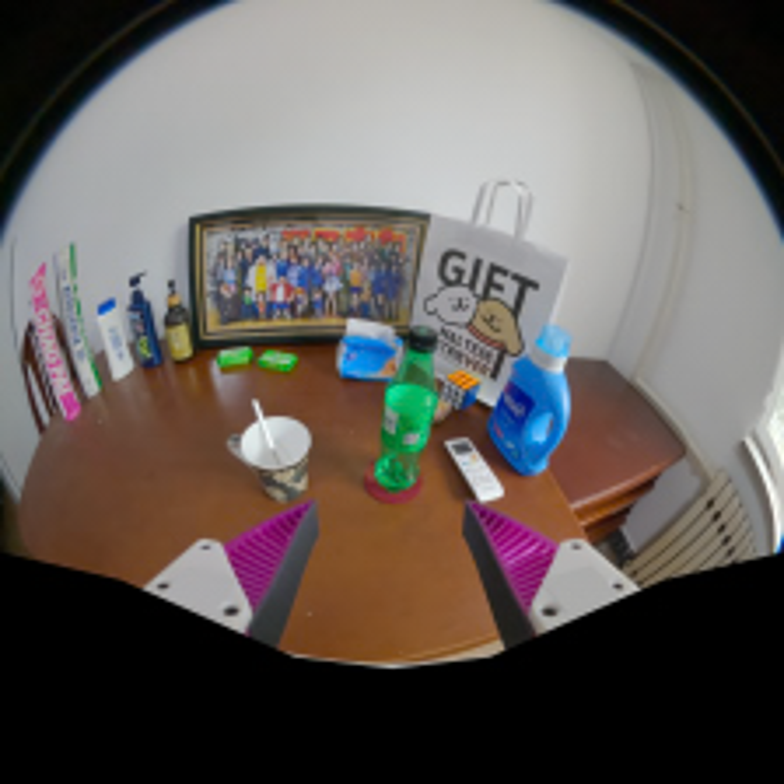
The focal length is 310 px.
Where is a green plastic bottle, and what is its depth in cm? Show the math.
Location: (411, 397)
Opposite edges: (387, 406), (432, 413)
Span in pixels = √((432 − 387)² + (413 − 406)²) = 46 px
Actual span ≈ 5.2 cm
Depth = focal length × actual span ÷ span in pixels = 310 × 5.2 ÷ 46 = 35.0 cm
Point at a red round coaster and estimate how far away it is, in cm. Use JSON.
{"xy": [372, 484], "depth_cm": 44.3}
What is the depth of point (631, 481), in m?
0.581
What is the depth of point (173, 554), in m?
0.284
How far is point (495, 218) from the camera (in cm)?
75.3
